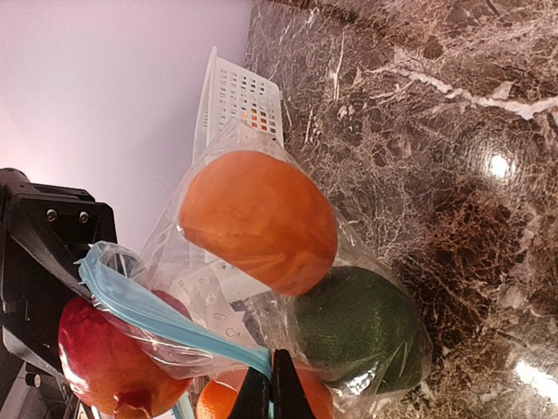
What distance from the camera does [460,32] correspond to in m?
0.124

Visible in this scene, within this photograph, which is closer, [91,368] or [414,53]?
[91,368]

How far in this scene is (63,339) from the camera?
10.1 cm

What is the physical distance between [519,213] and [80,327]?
0.645ft

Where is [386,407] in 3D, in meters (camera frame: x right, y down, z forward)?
(0.082, 0.139, 0.169)

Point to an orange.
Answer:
[258, 223]

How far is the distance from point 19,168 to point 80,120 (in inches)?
8.81

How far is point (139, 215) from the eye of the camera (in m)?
0.732

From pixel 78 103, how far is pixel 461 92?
0.797 m

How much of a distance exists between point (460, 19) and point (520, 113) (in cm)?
6.9

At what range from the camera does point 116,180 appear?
694 mm

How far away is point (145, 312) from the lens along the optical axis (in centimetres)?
8.8

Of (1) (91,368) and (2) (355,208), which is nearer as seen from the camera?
(1) (91,368)

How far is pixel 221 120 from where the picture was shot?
0.326 meters

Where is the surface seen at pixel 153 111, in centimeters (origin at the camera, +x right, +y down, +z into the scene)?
(-29.8, -24.9, 68.7)

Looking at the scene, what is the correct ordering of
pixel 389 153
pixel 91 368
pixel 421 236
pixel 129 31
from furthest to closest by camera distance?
pixel 129 31 > pixel 389 153 > pixel 421 236 > pixel 91 368

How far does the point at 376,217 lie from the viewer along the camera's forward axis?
20.4 cm

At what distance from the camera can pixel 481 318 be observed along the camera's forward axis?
0.115m
